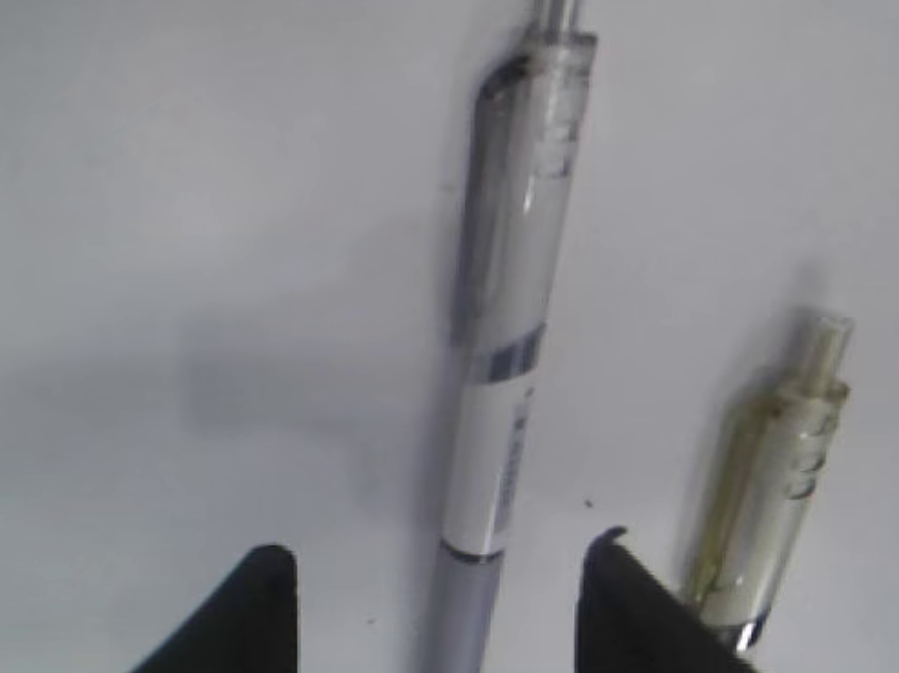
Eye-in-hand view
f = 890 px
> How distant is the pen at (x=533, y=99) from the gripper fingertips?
The fingertips are 2.8 in from the pen at (x=533, y=99).
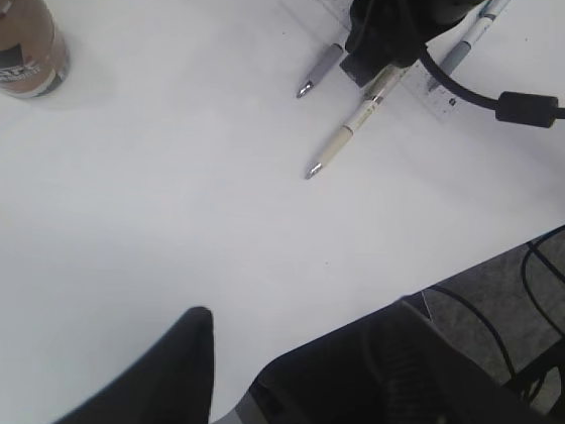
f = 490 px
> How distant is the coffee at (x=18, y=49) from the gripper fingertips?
The fingertips are 10.4 in from the coffee at (x=18, y=49).
